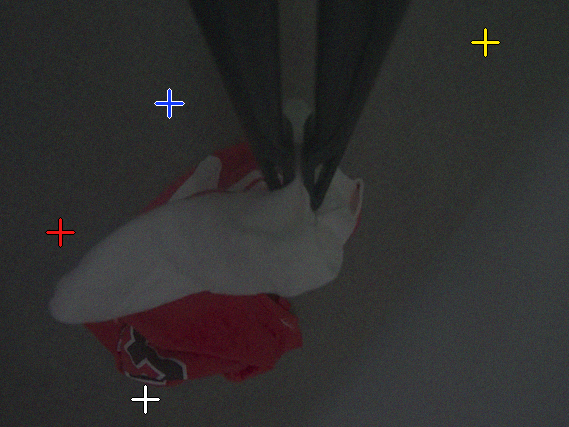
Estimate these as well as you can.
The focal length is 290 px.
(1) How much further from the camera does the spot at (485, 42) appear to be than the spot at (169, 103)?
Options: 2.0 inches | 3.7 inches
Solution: 2.0 inches
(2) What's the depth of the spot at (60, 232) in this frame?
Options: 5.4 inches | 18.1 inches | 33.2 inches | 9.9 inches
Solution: 9.9 inches
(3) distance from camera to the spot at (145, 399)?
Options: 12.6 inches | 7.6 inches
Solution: 12.6 inches
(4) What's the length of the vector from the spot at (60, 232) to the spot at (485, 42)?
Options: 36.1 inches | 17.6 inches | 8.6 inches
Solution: 17.6 inches
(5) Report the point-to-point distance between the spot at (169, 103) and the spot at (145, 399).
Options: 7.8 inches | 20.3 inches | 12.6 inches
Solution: 12.6 inches
